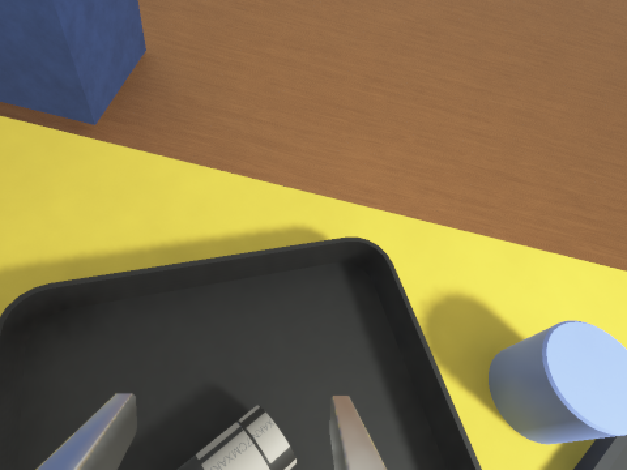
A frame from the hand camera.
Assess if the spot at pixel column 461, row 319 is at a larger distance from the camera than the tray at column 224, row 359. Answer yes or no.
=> Yes
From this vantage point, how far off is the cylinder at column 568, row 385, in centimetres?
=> 20.9 cm
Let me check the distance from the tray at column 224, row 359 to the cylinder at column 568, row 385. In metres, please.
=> 0.183 m
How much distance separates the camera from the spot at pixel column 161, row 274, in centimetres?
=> 22.2 cm
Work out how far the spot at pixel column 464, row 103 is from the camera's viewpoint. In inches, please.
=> 64.4 in
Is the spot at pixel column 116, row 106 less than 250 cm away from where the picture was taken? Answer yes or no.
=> Yes
